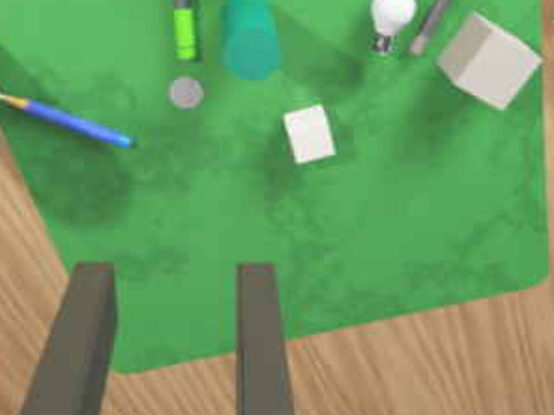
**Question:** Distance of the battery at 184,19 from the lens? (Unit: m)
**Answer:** 0.418m.

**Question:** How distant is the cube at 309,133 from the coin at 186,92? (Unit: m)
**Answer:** 0.083m.

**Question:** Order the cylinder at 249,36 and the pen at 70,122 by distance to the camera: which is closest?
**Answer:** The cylinder.

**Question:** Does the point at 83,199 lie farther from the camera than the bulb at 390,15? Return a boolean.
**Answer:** True

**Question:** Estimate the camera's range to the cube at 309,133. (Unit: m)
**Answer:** 0.450m.

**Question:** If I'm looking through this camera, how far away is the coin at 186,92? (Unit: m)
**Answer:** 0.452m.

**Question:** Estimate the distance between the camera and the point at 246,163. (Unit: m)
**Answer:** 0.486m.

